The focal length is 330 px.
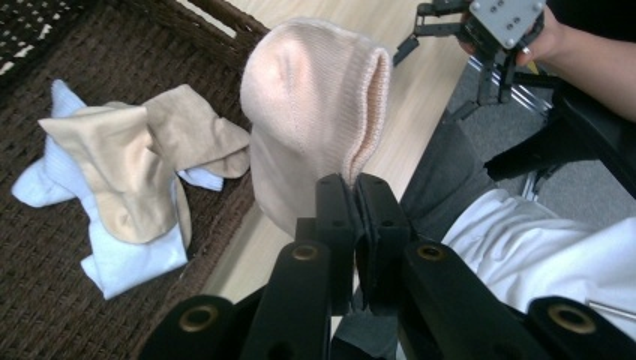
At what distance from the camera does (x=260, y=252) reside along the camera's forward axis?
0.372 meters

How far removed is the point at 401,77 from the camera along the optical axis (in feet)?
1.495

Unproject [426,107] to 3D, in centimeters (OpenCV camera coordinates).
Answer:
(15.5, -10.5, 46.5)

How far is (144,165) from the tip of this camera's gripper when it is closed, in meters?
0.249

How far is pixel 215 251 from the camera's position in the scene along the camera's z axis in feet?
0.832

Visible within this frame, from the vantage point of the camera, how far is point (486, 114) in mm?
1335

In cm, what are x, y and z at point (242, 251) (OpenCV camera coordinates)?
(-8.5, 8.0, 36.6)

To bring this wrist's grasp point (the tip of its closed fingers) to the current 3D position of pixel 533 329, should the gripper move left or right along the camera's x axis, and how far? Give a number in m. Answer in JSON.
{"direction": "right", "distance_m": 0.027}

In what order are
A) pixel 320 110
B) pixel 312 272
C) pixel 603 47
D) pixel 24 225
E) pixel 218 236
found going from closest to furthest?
pixel 312 272 → pixel 320 110 → pixel 218 236 → pixel 24 225 → pixel 603 47

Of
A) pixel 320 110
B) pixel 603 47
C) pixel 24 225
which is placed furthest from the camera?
pixel 603 47

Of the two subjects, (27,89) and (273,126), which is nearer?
(273,126)

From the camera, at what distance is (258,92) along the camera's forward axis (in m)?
0.131

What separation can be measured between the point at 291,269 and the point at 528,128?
1637mm

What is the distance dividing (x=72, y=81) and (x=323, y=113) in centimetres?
33.2

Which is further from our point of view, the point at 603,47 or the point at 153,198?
the point at 603,47

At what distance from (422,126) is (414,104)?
0.033 m

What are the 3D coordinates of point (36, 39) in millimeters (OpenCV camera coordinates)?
(-278, -139, 319)

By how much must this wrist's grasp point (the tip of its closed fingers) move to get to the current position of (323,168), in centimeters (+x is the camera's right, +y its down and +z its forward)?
(-0.8, -1.2, 2.1)

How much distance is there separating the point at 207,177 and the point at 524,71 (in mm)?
1557

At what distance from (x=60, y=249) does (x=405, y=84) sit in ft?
1.463

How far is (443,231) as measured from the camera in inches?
20.73

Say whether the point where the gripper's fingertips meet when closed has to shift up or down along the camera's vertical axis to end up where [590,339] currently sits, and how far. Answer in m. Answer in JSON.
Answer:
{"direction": "down", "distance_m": 0.017}

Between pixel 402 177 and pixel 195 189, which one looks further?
pixel 402 177

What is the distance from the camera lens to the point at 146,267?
310 millimetres

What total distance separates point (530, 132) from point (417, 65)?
1215 mm

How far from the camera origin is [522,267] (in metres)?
0.424

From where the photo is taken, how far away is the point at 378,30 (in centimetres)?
45.4
